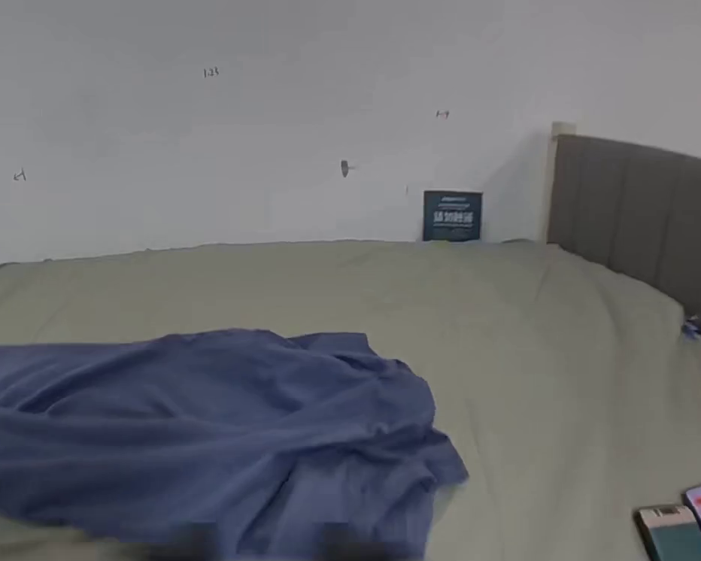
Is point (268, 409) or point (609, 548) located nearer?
point (609, 548)

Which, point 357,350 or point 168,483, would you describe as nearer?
point 168,483

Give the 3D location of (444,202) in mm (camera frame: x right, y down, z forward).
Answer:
(273, -225, 1213)

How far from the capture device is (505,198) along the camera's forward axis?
122.3 centimetres

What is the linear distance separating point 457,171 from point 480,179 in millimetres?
74

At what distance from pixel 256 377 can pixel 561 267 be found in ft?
2.35

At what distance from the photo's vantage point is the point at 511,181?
120.8 cm

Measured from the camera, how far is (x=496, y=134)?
116.1 cm

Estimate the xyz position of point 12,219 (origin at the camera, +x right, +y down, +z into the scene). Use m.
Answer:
(-1.052, -0.240, 1.064)

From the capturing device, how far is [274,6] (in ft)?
3.24

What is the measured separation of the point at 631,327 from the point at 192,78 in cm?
112.9

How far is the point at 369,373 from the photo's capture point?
46.8cm

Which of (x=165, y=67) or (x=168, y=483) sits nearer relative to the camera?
(x=168, y=483)

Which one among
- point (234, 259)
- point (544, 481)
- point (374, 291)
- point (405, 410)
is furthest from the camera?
point (234, 259)

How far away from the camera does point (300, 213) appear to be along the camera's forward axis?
118.1cm

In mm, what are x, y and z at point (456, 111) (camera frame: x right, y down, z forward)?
(306, -470, 1133)

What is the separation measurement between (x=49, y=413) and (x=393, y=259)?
0.72m

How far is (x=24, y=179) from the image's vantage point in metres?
1.03

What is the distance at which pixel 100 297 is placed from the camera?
0.73 meters

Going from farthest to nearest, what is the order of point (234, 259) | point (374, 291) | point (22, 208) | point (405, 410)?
point (22, 208), point (234, 259), point (374, 291), point (405, 410)

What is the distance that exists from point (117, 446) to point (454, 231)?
1.08 metres

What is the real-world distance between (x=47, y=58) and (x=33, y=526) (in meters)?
1.26

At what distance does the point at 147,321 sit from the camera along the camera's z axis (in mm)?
626
